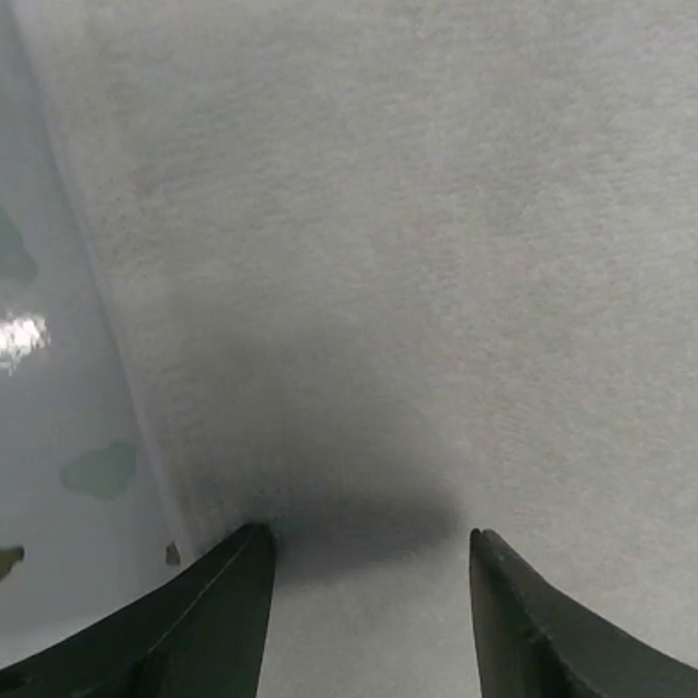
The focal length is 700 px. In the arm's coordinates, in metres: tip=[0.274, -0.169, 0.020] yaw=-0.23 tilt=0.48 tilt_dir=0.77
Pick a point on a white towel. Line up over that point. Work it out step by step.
White towel: at (586, 275)
Spot straight below the gripper: (357, 514)
Offset right in the picture ≈ 0.051 m
Offset up in the picture ≈ 0.052 m
Picture right, in the arm's axes = (cos(yaw), sin(yaw)) = (cos(-0.23), sin(-0.23)) = (0.974, -0.228)
Picture up, in the arm's axes = (-sin(yaw), cos(yaw)) = (0.228, 0.974)
Move = offset right · picture right + offset up · picture up = 0.051 · (0.974, -0.228) + 0.052 · (0.228, 0.974) = (0.062, 0.039) m
Goal = tip + move = (0.274, -0.169) + (0.062, 0.039) = (0.336, -0.130) m
Length of the move = √(0.062² + 0.039²) = 0.073 m
Lined up before the move (within 0.02 m)? 0.073 ≥ 0.02, so no
